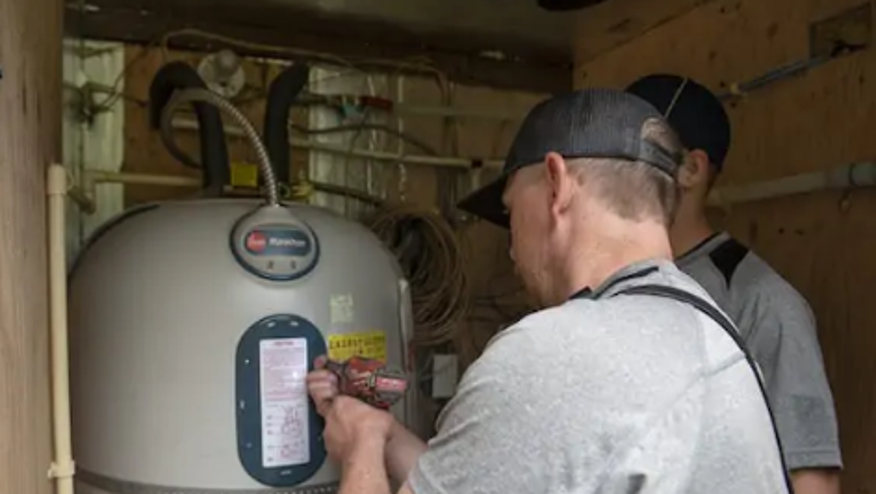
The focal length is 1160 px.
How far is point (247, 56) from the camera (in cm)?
239.4
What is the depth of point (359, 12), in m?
2.38
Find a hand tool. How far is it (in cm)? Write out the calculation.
Pixel: (370, 381)
Edges: (327, 366), (405, 390)
Apparent size = √((405 − 327)² + (390 − 366)²) = 82 px
True size ≈ 11.8 cm
Distance = focal length × true size ÷ apparent size = 1160 × 11.8 ÷ 82 = 166.9 cm
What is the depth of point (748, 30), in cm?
209.8
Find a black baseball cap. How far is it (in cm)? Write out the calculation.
Pixel: (576, 140)
Edges: (459, 203), (654, 108)
Apparent size = √((654 − 459)² + (203 − 108)²) = 217 px
True size ≈ 27.5 cm
Distance = focal length × true size ÷ apparent size = 1160 × 27.5 ÷ 217 = 147.0 cm
